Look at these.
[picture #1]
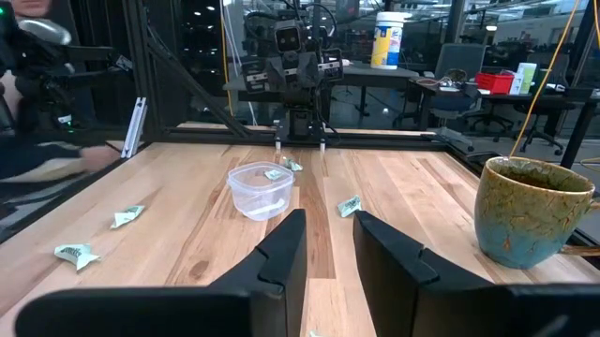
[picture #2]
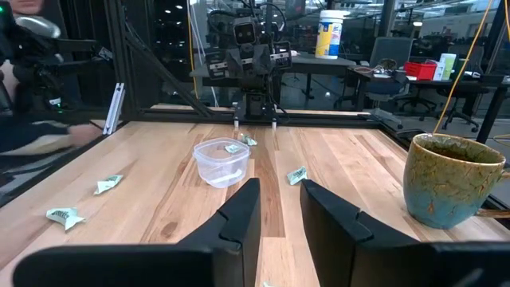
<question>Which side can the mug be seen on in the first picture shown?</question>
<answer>right</answer>
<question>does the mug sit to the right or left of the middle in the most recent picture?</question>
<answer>right</answer>
